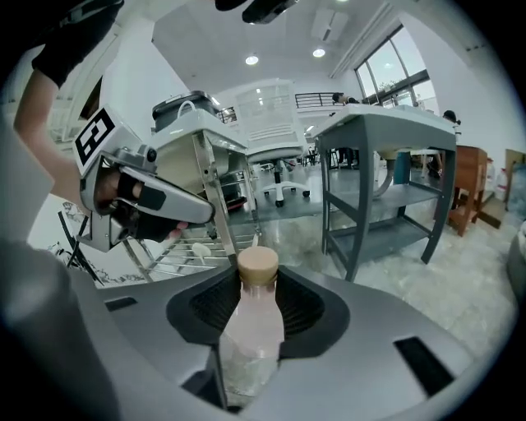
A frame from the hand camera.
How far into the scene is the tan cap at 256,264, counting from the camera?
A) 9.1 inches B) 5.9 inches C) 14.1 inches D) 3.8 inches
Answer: D
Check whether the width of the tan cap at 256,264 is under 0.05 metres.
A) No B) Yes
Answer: B
